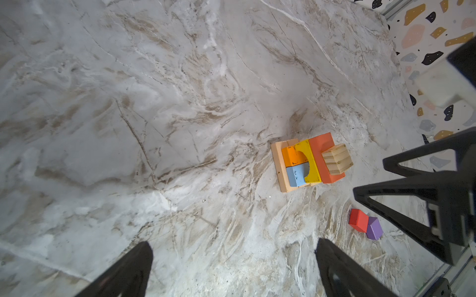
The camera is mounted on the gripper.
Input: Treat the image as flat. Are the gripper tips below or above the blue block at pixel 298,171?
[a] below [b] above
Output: [a] below
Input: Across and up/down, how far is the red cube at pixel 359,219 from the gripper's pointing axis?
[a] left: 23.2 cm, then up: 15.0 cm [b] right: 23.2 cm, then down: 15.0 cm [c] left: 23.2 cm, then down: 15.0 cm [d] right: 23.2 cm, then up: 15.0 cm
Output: [b] right: 23.2 cm, then down: 15.0 cm
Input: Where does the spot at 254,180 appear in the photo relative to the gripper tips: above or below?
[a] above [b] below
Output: [a] above
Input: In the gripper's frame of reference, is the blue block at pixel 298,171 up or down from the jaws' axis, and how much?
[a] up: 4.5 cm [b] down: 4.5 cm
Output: [b] down: 4.5 cm
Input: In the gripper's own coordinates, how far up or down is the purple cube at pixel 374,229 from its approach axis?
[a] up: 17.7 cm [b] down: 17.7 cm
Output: [b] down: 17.7 cm
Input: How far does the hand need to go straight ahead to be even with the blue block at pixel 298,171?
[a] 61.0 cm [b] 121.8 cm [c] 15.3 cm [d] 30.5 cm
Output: [c] 15.3 cm
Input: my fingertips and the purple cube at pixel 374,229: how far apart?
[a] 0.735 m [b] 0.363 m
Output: [b] 0.363 m
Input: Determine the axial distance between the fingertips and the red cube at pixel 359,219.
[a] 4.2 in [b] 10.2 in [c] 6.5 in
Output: [c] 6.5 in
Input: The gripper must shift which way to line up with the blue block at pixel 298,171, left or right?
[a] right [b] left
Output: [a] right
